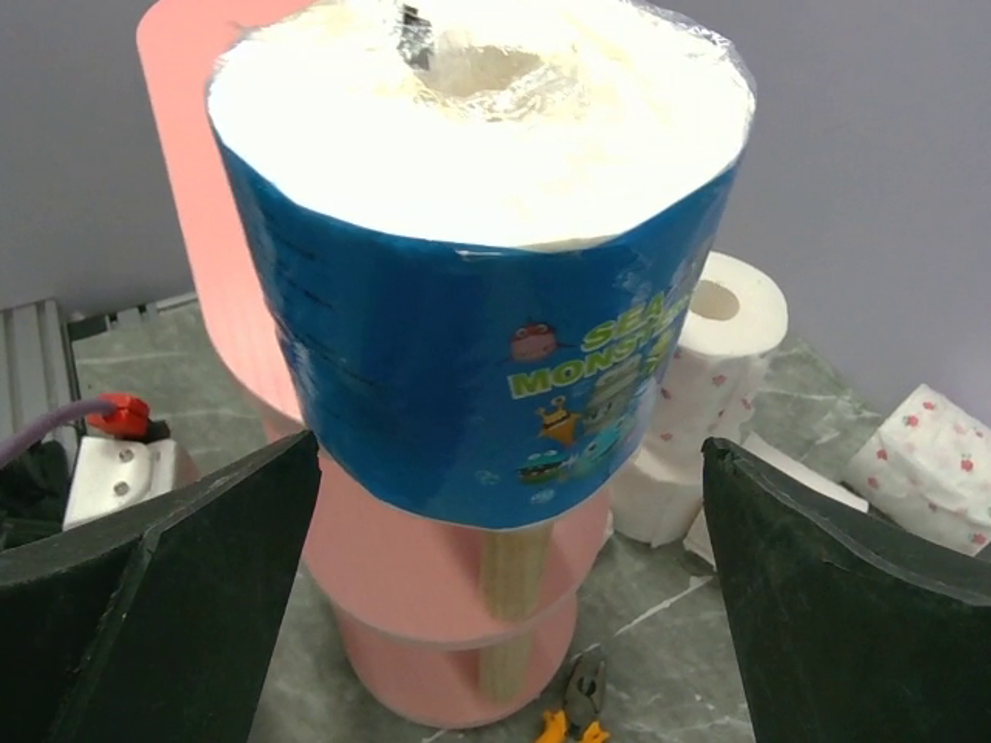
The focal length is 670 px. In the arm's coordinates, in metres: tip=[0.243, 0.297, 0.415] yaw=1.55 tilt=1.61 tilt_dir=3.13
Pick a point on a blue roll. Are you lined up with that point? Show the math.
Blue roll: at (479, 355)
Spot straight below the gripper: (505, 452)
Gap right in the image ≈ -0.006 m
Gap up in the image ≈ 0.001 m
Image right, in the arm's axes = (cos(yaw), sin(yaw)) = (cos(1.55), sin(1.55)) = (0.021, 1.000)
Image up, in the arm's axes = (-sin(yaw), cos(yaw)) = (-1.000, 0.021)
Move = gap right · image right + gap up · image up = -0.006 · (0.021, 1.000) + 0.001 · (-1.000, 0.021) = (-0.001, -0.006) m
Goal = tip + move = (0.243, 0.297) + (-0.001, -0.006) = (0.242, 0.291) m
Distance to move = √((-0.001)² + (-0.006)²) = 0.006 m
Lined up (within 0.02 m)? 0.006 < 0.02, so yes
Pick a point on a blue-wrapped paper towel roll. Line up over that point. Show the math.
Blue-wrapped paper towel roll: at (479, 161)
Spot straight below the gripper: (505, 452)
Gap right in the image ≈ -0.007 m
Gap up in the image ≈ 0.021 m
Image right, in the arm's axes = (cos(yaw), sin(yaw)) = (cos(1.55), sin(1.55)) = (0.021, 1.000)
Image up, in the arm's axes = (-sin(yaw), cos(yaw)) = (-1.000, 0.021)
Move = gap right · image right + gap up · image up = -0.007 · (0.021, 1.000) + 0.021 · (-1.000, 0.021) = (-0.021, -0.007) m
Goal = tip + move = (0.243, 0.297) + (-0.021, -0.007) = (0.222, 0.290) m
Distance to move = √((-0.021)² + (-0.007)²) = 0.022 m
Lined up before moving (within 0.02 m)? 0.022 ≥ 0.02, so no
